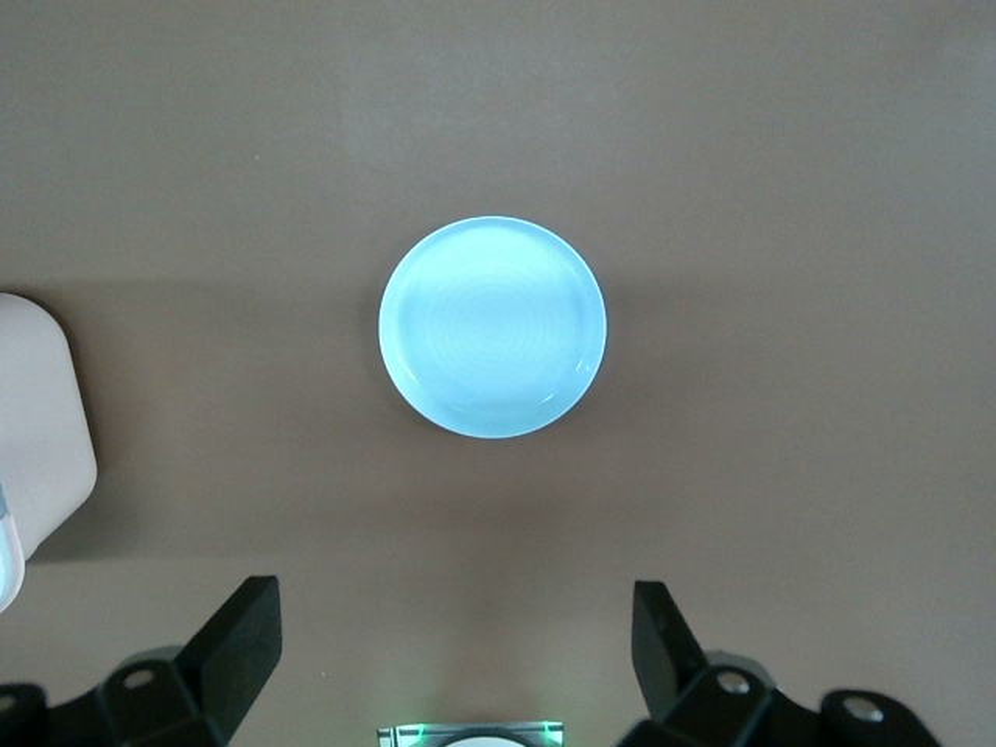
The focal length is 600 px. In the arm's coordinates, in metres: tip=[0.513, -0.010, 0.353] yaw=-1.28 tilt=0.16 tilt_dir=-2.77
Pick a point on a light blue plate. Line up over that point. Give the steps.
Light blue plate: at (494, 329)
Spot straight below the gripper: (478, 333)
Gap right in the picture ≈ 0.013 m
Gap up in the picture ≈ 0.004 m
Picture right, in the arm's axes = (cos(yaw), sin(yaw)) = (cos(-1.28), sin(-1.28)) = (0.287, -0.958)
Picture up, in the arm's axes = (-sin(yaw), cos(yaw)) = (0.958, 0.287)
Move = gap right × picture right + gap up × picture up = 0.013 × (0.287, -0.958) + 0.004 × (0.958, 0.287) = (0.008, -0.011) m
New position = tip + move = (0.513, -0.010) + (0.008, -0.011) = (0.521, -0.021) m
Distance to move = √(0.008² + (-0.011)²) = 0.014 m
Already lined up (within 0.02 m)? 0.014 < 0.02, so yes
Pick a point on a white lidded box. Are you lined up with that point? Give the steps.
White lidded box: at (39, 411)
Spot straight below the gripper: (478, 333)
Gap right in the picture ≈ -0.325 m
Gap up in the picture ≈ -0.039 m
Picture right, in the arm's axes = (cos(yaw), sin(yaw)) = (cos(-1.28), sin(-1.28)) = (0.287, -0.958)
Picture up, in the arm's axes = (-sin(yaw), cos(yaw)) = (0.958, 0.287)
Move = gap right × picture right + gap up × picture up = -0.325 × (0.287, -0.958) + (-0.039) × (0.958, 0.287) = (-0.131, 0.300) m
New position = tip + move = (0.513, -0.010) + (-0.131, 0.300) = (0.382, 0.290) m
Distance to move = √((-0.131)² + 0.300²) = 0.327 m
Lined up (within 0.02 m)? 0.327 ≥ 0.02, so no
